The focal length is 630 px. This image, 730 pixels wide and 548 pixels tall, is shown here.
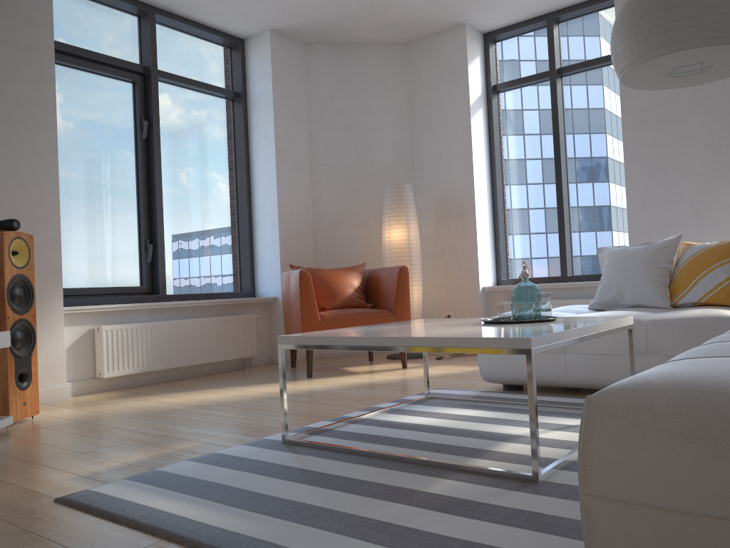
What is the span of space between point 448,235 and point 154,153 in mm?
2662

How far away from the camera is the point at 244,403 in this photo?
3.63 metres

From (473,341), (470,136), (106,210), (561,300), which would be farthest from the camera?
(470,136)

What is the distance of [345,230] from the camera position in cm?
601

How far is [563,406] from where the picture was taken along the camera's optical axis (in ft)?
9.65

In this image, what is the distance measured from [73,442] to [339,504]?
1.61 metres

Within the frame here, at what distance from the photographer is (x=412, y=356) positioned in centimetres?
554

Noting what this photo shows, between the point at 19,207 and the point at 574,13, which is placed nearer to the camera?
the point at 19,207

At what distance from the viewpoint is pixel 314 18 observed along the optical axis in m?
5.51

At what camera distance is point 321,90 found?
603 cm

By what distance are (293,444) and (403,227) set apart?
3.28 metres

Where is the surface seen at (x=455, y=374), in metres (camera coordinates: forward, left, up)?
(4.39, -0.63, -0.70)

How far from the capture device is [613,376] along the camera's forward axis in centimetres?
318

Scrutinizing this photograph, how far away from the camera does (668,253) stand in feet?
12.2

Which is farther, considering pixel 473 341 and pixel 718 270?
pixel 718 270

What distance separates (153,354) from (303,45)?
3241mm

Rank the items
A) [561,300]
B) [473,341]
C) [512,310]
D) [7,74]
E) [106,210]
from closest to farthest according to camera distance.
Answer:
[473,341], [512,310], [7,74], [106,210], [561,300]

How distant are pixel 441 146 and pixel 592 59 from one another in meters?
1.48

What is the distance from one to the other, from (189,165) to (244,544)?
442 centimetres

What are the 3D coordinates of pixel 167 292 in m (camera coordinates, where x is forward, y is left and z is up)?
(5.23, 1.63, -0.16)

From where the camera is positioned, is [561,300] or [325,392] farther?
[561,300]

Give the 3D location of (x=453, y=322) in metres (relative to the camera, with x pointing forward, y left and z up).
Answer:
(2.95, -0.41, -0.22)

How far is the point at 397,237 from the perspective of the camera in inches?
218
